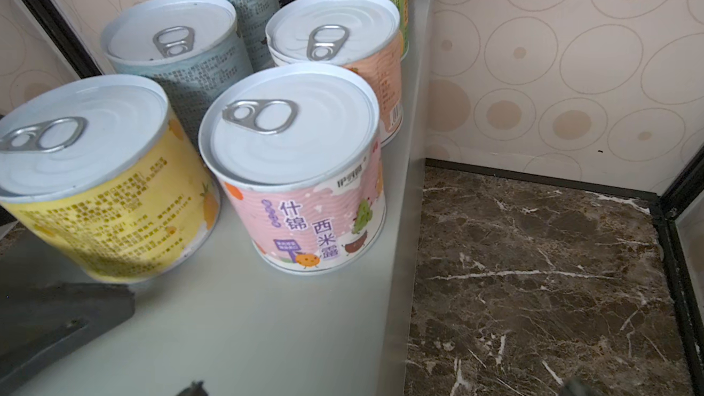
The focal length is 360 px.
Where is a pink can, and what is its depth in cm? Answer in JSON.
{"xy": [290, 146], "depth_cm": 14.2}
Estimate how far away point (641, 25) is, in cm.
47.3
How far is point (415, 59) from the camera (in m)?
0.284
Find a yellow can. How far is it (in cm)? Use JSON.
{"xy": [91, 164], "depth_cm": 14.0}
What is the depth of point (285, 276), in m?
0.174
